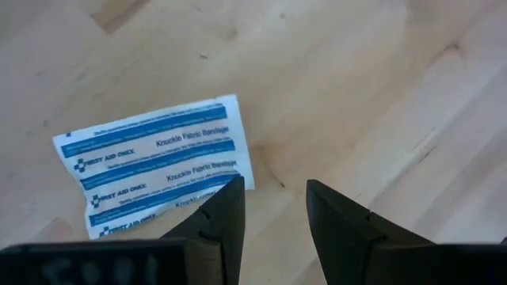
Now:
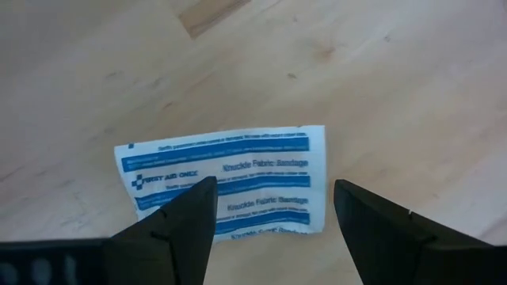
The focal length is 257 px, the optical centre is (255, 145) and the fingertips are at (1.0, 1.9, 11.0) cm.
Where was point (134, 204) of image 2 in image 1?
[80, 186]
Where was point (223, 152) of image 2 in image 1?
[154, 130]
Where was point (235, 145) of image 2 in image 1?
[164, 122]
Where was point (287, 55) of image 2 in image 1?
[196, 39]
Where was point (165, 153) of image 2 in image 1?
[101, 137]
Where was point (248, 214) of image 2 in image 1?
[187, 182]
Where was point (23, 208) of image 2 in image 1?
out of view
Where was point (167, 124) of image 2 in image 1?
[99, 111]
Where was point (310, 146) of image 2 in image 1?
[228, 113]
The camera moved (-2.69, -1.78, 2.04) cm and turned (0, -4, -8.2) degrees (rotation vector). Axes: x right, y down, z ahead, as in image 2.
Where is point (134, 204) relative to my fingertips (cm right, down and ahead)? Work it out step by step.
Match in image 1: (80, 186)
Lens distortion: small
With the camera's turn undone = (80, 186) rotated by (0, 4, 8.2) degrees = (101, 161)
Disparity in y = 161 - 204 = -43 px
Pixels from centre = 161 - 145 = 16 px
Depth = (focal length · move down - pixels from centre · move ahead) / disparity = (257 · (-1.78) - 16 · 2.04) / (-43) = (-457.46 - 32.64) / (-43) = -490.1 / (-43) = 11.4 cm
Right of the camera = (x - centre x) · depth / focal length = (134 - 255) · 11.4 / 257 = -5.4 cm
Down from the camera = (y - centre y) · depth / focal length = (204 - 145) · 11.4 / 257 = 2.6 cm
Offset = (right, down, depth) - fingertips = (-5.4, 2.6, 11.4) - (1.0, 1.9, 11.0) = (-6.4, 0.7, 0.4) cm
Between the fingers? no
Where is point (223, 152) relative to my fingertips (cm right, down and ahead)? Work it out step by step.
Match in image 1: (154, 130)
Lens distortion: small
With the camera's turn undone = (154, 130) rotated by (0, 4, 8.2) degrees = (177, 118)
Disparity in x = 177 - 223 = -46 px
Pixels from centre = 177 - 255 = -78 px
Depth = (focal length · move right - pixels from centre · move ahead) / disparity = (257 · (-2.69) - (-78) · 2.04) / (-46) = (-691.33 - (-159.12)) / (-46) = -532.21 / (-46) = 11.6 cm
Right of the camera = (x - centre x) · depth / focal length = (223 - 255) · 11.6 / 257 = -1.4 cm
Down from the camera = (y - centre y) · depth / focal length = (152 - 145) · 11.6 / 257 = 0.3 cm
Offset = (right, down, depth) - fingertips = (-1.4, 0.3, 11.6) - (1.0, 1.9, 11.0) = (-2.4, -1.6, 0.6) cm
Between the fingers? maybe
